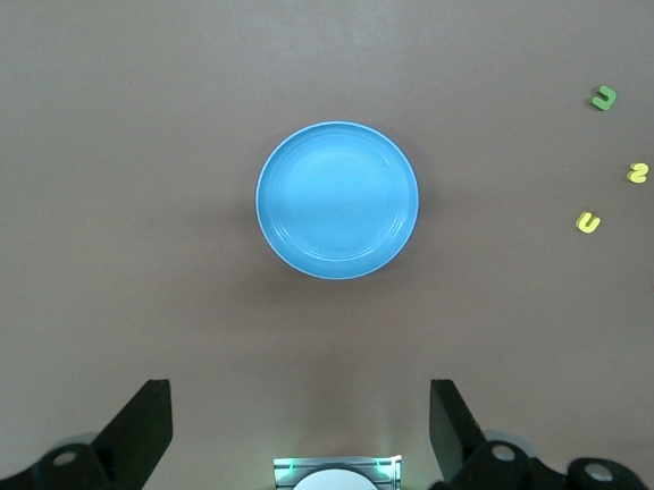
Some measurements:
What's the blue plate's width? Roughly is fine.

~20 centimetres

